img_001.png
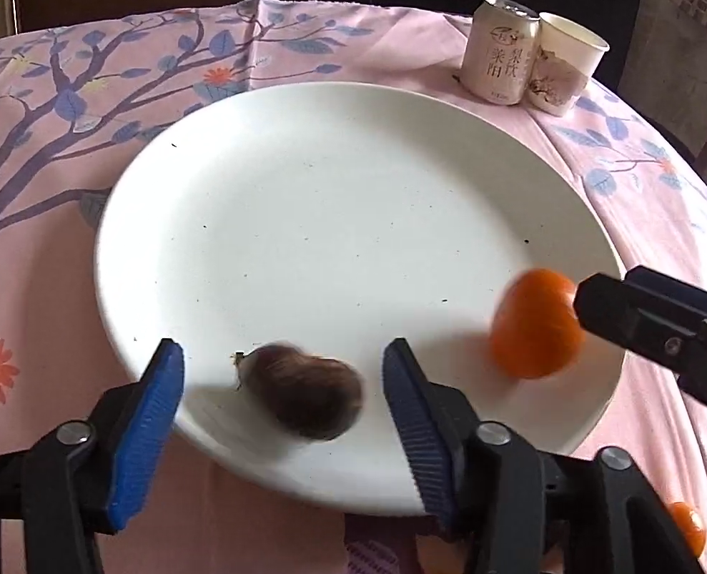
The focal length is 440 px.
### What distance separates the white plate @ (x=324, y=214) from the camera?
23 cm

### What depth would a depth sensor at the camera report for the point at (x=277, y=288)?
20 cm

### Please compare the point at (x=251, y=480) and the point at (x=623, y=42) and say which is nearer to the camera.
the point at (x=251, y=480)

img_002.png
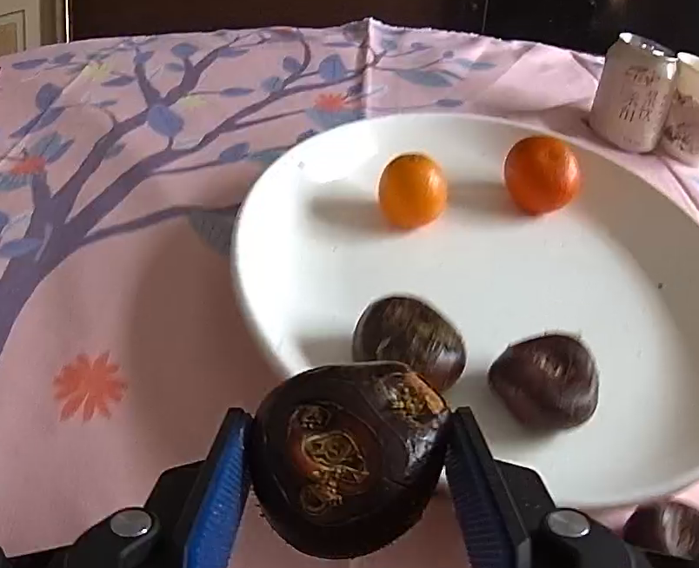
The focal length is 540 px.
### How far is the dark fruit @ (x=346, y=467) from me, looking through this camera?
10 cm

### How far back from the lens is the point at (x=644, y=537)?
15 cm

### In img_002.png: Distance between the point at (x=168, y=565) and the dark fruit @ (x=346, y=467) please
4 cm

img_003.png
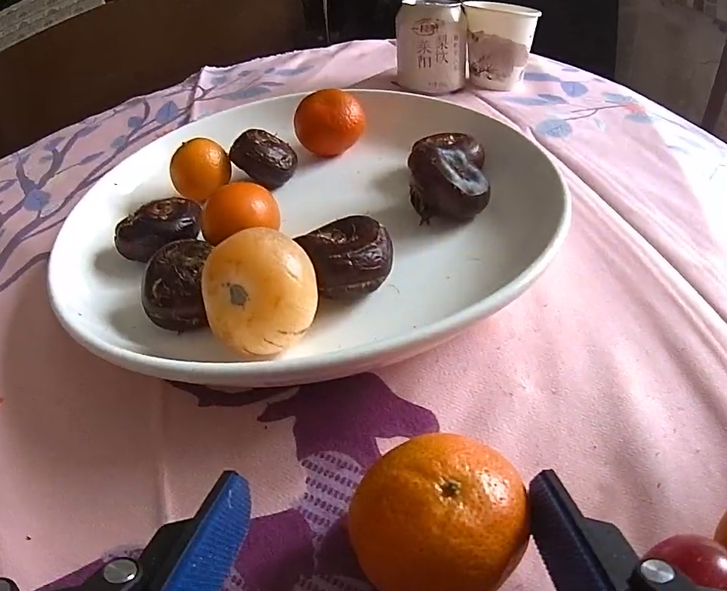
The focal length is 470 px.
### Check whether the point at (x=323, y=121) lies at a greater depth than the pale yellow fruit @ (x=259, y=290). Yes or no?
yes

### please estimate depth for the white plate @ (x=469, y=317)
14 cm

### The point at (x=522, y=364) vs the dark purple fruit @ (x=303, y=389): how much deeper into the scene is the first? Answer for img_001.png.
3 cm

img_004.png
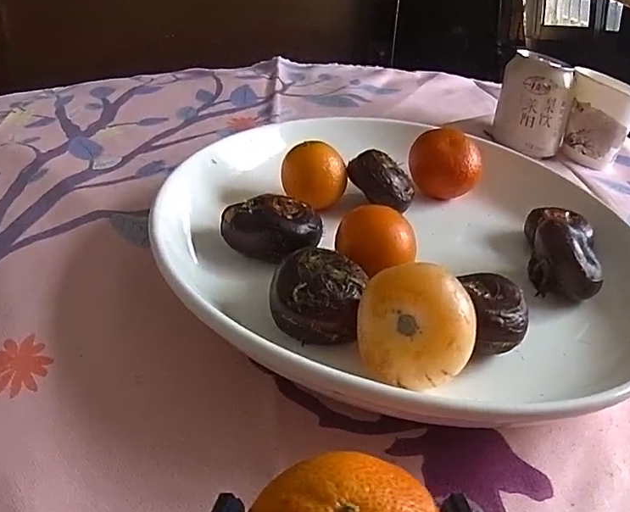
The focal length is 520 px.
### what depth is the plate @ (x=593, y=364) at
20 cm

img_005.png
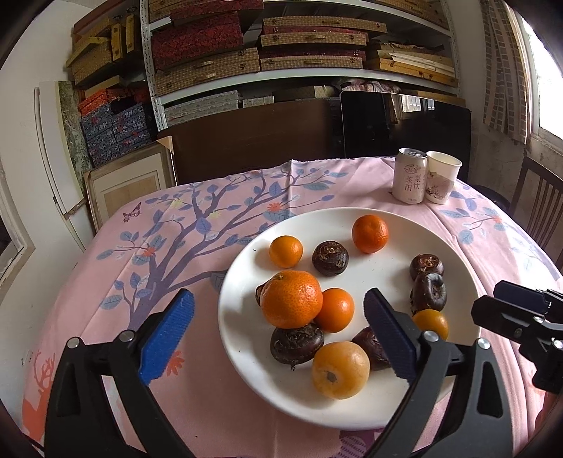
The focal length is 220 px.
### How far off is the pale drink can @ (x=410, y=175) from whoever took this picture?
31 cm

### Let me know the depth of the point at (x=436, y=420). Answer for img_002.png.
11 cm

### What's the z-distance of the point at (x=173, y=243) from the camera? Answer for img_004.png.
21 cm

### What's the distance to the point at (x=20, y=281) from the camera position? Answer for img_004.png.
23 cm

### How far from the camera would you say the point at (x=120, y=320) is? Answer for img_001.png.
14 cm

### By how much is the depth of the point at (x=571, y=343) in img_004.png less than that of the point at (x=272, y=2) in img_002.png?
77 cm

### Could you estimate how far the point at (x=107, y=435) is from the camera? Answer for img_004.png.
16 cm

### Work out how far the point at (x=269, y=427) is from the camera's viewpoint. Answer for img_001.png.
15 cm

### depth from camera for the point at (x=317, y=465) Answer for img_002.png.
10 cm

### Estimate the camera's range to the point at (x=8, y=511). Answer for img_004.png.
13 cm

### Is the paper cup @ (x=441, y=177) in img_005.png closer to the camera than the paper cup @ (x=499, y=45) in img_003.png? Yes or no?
yes

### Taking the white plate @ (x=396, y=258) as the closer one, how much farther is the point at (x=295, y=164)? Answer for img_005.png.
29 cm

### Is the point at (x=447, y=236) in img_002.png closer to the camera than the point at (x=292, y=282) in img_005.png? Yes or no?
no

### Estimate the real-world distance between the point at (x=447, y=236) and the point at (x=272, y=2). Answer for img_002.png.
93 cm

